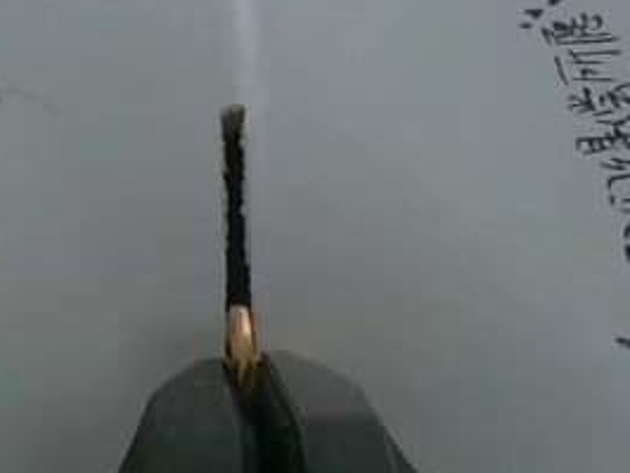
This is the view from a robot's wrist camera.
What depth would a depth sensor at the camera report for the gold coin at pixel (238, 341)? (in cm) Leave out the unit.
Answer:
10.6
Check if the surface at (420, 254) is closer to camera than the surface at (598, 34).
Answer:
Yes
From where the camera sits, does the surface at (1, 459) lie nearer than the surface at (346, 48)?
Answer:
Yes
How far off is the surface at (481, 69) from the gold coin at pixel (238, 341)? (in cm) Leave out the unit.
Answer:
6.1
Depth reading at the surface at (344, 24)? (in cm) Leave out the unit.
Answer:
14.9
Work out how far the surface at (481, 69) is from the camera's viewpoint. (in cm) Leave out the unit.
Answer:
14.3
